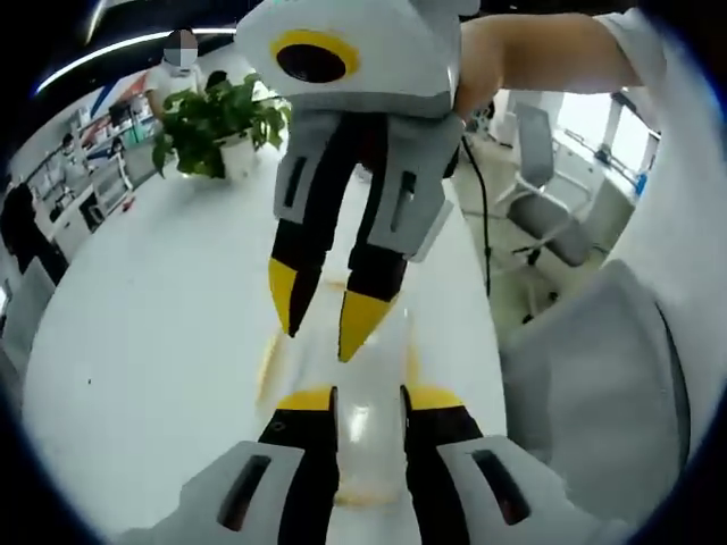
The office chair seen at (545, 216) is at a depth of 35.8 inches.
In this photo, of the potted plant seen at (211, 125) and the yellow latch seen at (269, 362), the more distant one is the potted plant.
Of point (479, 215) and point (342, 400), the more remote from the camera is point (479, 215).
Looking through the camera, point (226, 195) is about 18.5 inches away.
